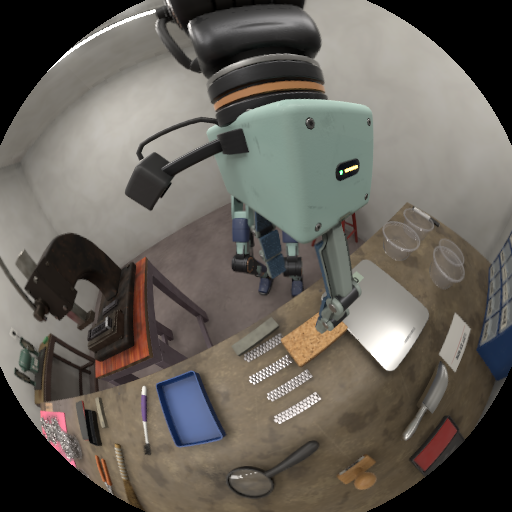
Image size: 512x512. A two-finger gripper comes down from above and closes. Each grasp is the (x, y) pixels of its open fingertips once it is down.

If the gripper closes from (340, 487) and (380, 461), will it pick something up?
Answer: Yes

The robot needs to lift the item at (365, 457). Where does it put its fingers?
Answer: [[346, 487], [376, 464]]

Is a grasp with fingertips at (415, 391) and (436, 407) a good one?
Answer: Yes

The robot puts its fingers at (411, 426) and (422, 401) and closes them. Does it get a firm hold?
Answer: No

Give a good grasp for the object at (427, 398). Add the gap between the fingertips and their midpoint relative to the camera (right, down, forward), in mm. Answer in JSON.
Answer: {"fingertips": [[409, 404], [431, 416]], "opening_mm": 75, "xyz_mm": [290, 272, 91]}

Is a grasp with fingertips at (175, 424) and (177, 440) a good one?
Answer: No

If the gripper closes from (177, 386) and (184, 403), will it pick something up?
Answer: No

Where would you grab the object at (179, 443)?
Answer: [[171, 372], [177, 389]]

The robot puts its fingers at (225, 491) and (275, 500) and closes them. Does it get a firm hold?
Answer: No

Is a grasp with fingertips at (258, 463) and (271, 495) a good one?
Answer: Yes

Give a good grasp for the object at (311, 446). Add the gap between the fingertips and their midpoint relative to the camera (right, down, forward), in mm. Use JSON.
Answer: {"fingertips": [[271, 461], [273, 495]], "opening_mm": 90, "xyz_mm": [27, 370, 90]}

